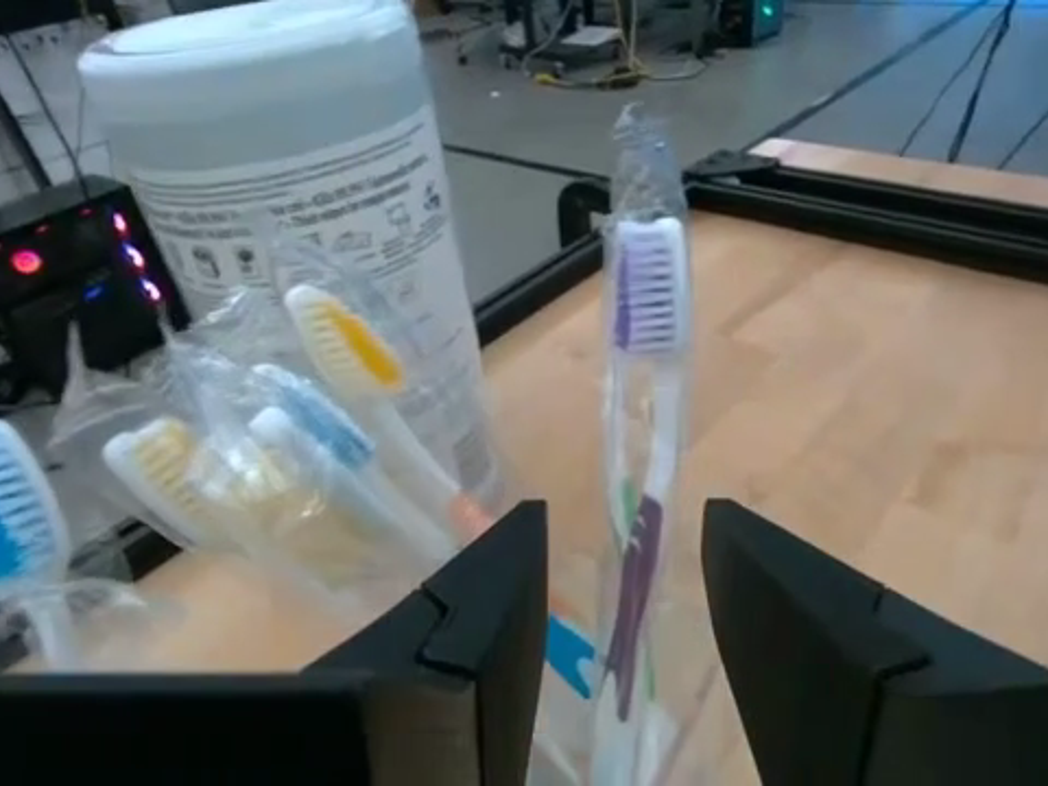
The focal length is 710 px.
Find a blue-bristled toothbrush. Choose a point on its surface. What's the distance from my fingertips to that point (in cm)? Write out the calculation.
Where the fingertips would meet: pixel (621, 523), depth ≈ 11.0 cm
Blue-bristled toothbrush: pixel (304, 426), depth ≈ 14.6 cm
Ahead = object depth - fingertip depth = 14.6 - 11.0 = 3.6 cm
Right of the fingertips ≈ -6.2 cm
Down from the fingertips ≈ -1.4 cm
Total distance = √(ahead² + right² + down²) = √(3.6² + (-6.2)² + (-1.4)²) = 7.3 cm
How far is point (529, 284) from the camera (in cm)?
48.3
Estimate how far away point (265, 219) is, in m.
0.216
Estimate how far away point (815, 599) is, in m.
0.073
